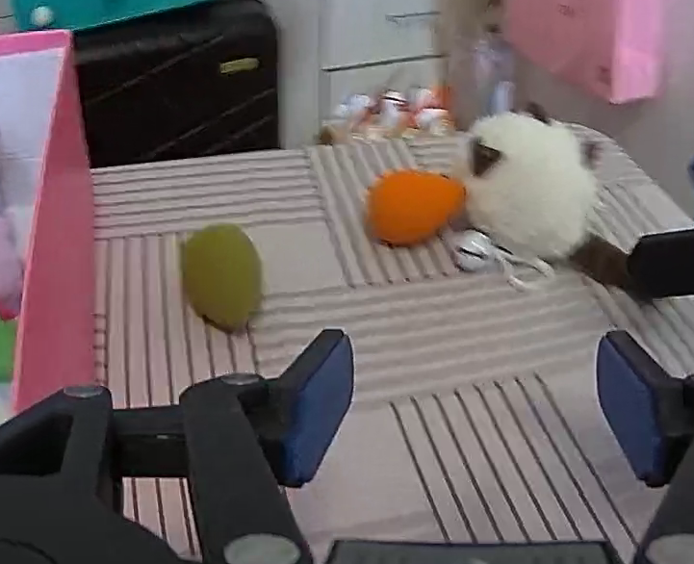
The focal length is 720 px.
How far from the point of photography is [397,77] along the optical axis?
129.4cm

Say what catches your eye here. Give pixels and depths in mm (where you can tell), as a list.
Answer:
- pink box [56, 202]
- green plush [221, 276]: 323 mm
- striped cloth [465, 356]: 328 mm
- white plush cat [534, 197]: 350 mm
- orange plush [414, 209]: 367 mm
- pink bag [585, 0]: 878 mm

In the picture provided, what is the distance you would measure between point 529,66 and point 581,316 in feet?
2.992

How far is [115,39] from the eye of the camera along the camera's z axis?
0.859 metres

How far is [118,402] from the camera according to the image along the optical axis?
0.979 feet

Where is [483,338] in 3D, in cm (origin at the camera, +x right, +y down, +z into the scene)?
(6.4, 2.7, 33.6)

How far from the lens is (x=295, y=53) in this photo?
119.3cm

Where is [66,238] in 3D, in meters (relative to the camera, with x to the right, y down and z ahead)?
(-0.116, -0.015, 0.281)

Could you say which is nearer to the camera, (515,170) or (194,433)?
(194,433)

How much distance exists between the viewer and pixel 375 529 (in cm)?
26.0

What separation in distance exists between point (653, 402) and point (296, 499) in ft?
0.633

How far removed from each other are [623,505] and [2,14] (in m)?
1.055

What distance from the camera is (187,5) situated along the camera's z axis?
0.912m

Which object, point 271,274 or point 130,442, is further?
point 271,274

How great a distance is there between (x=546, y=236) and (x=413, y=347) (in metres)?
0.092

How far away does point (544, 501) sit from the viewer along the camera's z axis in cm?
26.8

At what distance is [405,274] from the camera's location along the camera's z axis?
0.370 meters

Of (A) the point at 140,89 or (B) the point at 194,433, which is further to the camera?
(A) the point at 140,89
